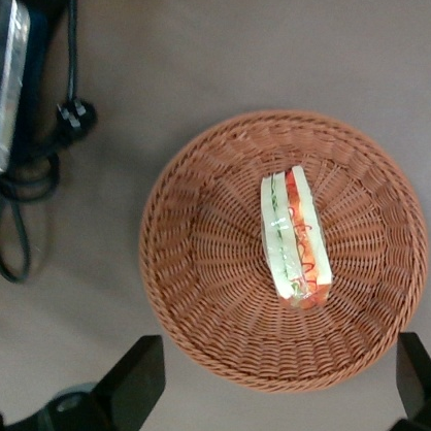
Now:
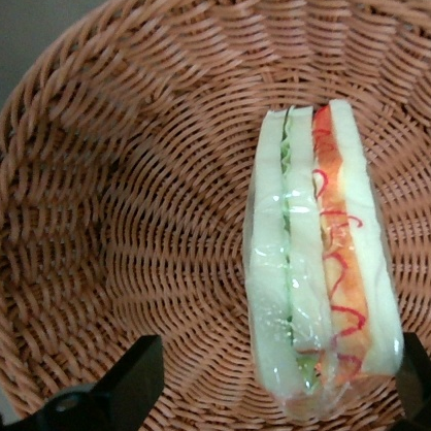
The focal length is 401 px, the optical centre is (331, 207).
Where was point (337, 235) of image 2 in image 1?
[301, 235]
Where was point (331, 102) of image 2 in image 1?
[292, 168]
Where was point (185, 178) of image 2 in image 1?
[228, 220]
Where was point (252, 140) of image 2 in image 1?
[257, 194]
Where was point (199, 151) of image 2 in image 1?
[233, 205]
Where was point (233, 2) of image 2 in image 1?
[235, 137]
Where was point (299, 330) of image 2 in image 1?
[289, 274]
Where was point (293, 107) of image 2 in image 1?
[275, 174]
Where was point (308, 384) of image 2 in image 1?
[297, 297]
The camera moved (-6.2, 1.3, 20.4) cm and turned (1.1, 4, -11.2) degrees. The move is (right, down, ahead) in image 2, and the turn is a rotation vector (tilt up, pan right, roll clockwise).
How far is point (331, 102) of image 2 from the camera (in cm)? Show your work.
Match in image 1: (292, 168)
Lens distortion: small
Without the rotation = (292, 168) rotated by (-1.1, -4, 11.2) degrees = (271, 166)
Shift in y = 166 - 102 = 64 px
Pixels from centre = 166 - 207 = -41 px
Depth = (focal length × move down - pixels from centre × move ahead) / shift = (401 × 1.3 - (-41) × 20.4) / 64 = (521.3 - (-836.4)) / 64 = 1357.7 / 64 = 21.2 cm
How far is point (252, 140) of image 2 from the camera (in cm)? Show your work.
Match in image 1: (257, 194)
Lens distortion: small
Without the rotation = (257, 194) rotated by (-1.1, -4, 11.2) degrees = (231, 184)
Shift in y = 184 - 140 = 44 px
Pixels from centre = 184 - 207 = -23 px
Depth = (focal length × move down - pixels from centre × move ahead) / shift = (401 × 1.3 - (-23) × 20.4) / 44 = (521.3 - (-469.2)) / 44 = 990.5 / 44 = 22.5 cm
